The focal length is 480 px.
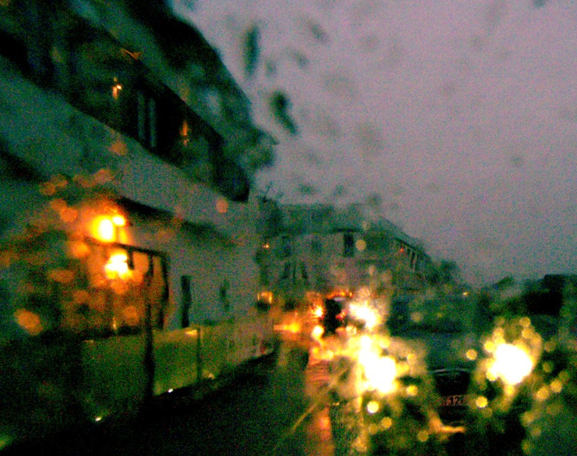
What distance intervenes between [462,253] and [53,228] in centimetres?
653

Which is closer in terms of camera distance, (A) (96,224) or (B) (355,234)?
(A) (96,224)

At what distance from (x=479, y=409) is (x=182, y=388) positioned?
14.3 feet

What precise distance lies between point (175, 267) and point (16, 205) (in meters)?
4.71

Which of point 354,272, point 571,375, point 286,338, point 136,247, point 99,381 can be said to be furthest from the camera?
point 354,272

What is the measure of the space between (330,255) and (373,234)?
534 cm

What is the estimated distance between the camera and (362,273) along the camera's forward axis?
175 feet

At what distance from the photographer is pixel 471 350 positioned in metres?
4.39

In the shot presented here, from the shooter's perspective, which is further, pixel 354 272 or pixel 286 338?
pixel 354 272

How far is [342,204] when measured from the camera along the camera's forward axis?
56.9 meters

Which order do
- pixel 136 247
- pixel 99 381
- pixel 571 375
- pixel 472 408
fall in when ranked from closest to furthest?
pixel 472 408, pixel 99 381, pixel 571 375, pixel 136 247

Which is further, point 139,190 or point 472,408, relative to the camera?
point 139,190

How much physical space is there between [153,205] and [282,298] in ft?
160

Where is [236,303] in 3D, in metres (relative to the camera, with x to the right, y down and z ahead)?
(-1.56, 2.44, 16.34)

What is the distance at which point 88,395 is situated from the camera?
17.5 feet

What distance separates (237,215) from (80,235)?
7.81 meters

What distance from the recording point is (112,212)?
10.1m

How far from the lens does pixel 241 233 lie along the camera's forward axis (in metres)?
17.3

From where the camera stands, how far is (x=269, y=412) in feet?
24.1

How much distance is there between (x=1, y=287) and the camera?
7593 millimetres

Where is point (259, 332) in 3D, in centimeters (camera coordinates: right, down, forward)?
(-56, 222, 1060)

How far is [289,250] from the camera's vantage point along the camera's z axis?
57.7 metres

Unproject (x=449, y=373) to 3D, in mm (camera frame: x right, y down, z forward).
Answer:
(1521, 1368, 4305)
